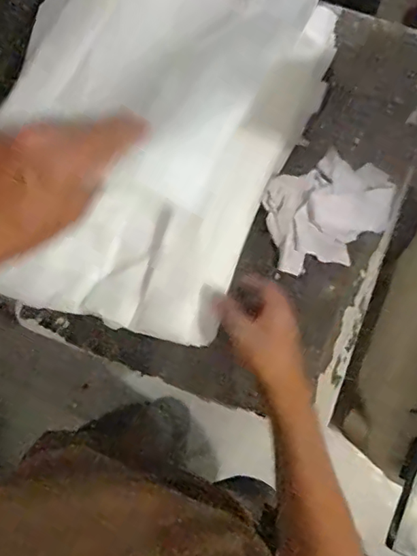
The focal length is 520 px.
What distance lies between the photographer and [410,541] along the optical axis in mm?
490

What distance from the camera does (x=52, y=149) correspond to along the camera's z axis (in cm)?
35.6

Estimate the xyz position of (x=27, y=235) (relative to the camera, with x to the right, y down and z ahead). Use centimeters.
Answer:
(-13.0, -3.0, 37.1)

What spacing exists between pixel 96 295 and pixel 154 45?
29.0 cm

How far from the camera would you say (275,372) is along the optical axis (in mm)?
470

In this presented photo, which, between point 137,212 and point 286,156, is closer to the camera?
point 137,212

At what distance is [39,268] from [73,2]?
1.044 ft

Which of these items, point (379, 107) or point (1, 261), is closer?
point (1, 261)

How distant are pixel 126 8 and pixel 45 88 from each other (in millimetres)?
147

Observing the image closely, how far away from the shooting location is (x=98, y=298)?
0.579m

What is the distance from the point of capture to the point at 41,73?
562 millimetres

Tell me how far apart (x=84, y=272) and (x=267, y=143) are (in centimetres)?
25.4

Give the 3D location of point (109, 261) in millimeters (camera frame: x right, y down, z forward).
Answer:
(-114, -19, 593)

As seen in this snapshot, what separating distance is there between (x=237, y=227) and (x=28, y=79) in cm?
27.8

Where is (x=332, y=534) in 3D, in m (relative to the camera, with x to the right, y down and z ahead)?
(0.096, 0.198, 0.402)

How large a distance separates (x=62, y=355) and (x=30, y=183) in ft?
1.066

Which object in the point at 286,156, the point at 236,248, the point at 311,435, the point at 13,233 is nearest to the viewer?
the point at 13,233

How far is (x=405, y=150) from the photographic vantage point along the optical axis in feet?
2.183

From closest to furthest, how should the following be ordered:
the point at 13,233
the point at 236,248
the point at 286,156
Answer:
the point at 13,233, the point at 236,248, the point at 286,156

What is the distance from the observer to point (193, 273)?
1.810 ft

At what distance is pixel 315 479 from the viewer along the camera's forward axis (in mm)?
425

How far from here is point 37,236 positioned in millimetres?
376

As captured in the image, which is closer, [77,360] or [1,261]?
[1,261]
